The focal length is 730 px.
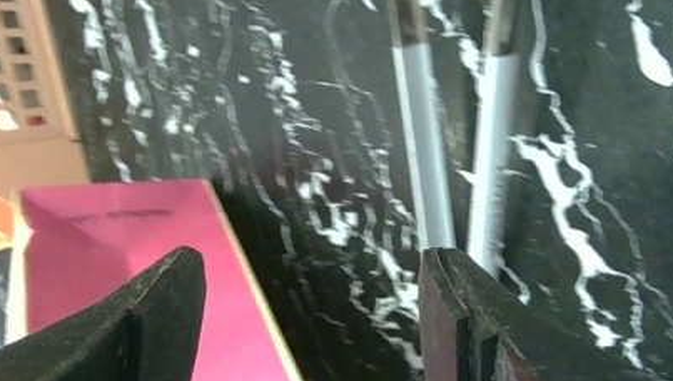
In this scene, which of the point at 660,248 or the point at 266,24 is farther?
the point at 266,24

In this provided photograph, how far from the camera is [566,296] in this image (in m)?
0.290

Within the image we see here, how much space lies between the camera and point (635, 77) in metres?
0.253

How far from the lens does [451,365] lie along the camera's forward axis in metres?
0.120

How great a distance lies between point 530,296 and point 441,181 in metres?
0.061

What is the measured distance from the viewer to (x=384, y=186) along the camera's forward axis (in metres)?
0.348

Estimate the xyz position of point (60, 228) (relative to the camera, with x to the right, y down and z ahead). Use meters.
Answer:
(-0.144, 0.020, 0.382)

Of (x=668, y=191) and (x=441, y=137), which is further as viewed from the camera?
(x=441, y=137)

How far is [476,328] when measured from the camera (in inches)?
3.91

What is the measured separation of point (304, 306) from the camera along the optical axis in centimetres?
40.8

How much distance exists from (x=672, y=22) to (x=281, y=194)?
0.736ft

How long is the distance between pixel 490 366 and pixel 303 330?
0.329 meters

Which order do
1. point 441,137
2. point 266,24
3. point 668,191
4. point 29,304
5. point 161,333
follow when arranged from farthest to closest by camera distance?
1. point 266,24
2. point 29,304
3. point 441,137
4. point 668,191
5. point 161,333

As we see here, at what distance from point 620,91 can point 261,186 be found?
0.707ft

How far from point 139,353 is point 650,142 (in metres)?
0.209

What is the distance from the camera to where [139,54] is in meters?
0.476

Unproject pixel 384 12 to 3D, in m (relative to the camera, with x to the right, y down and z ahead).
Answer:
(0.022, -0.081, 0.327)

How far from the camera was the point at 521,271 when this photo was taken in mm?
303

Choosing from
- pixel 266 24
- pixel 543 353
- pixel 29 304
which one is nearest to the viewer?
pixel 543 353

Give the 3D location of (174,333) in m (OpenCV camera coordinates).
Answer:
(-0.029, 0.025, 0.129)

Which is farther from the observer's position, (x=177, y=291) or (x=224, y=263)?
(x=224, y=263)

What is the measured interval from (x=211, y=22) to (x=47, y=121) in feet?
0.663

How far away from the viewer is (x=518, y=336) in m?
0.093
